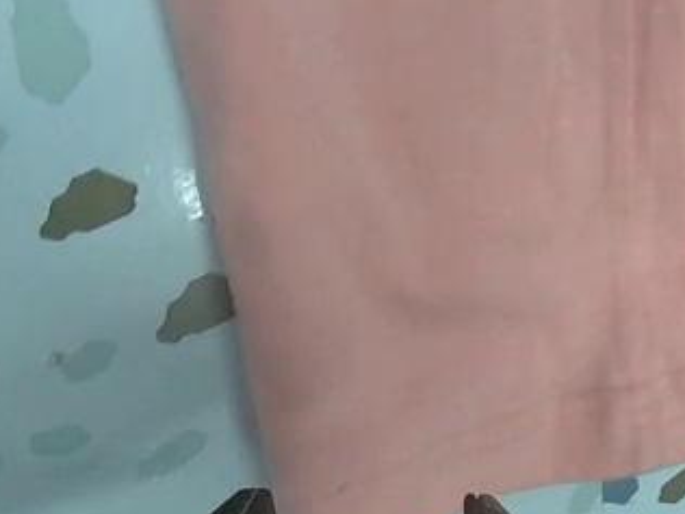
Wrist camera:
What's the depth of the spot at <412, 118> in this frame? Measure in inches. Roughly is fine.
7 in
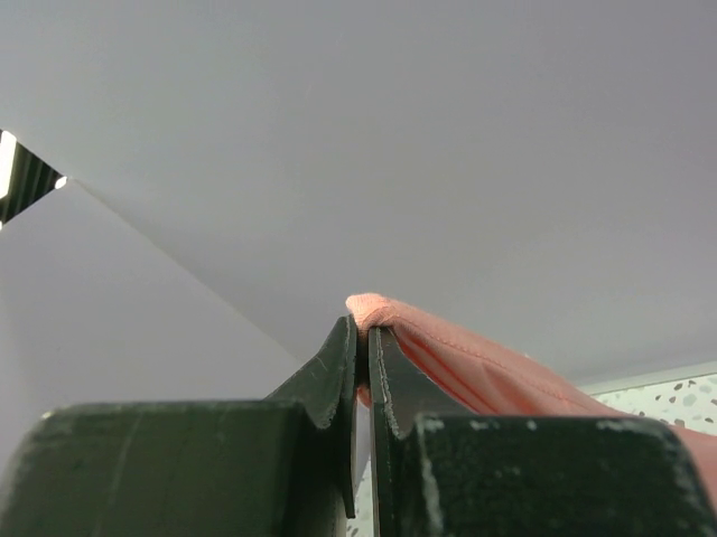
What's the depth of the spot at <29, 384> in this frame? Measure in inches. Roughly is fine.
30 in
